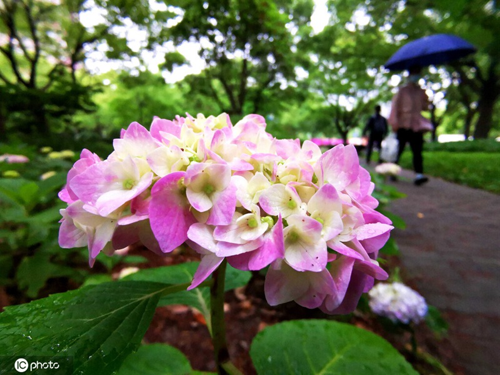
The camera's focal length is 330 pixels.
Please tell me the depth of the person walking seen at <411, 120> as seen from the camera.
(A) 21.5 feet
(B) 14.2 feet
B
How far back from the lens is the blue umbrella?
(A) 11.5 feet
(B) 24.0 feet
A
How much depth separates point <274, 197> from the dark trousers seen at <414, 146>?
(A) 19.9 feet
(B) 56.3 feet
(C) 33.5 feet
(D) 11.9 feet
D
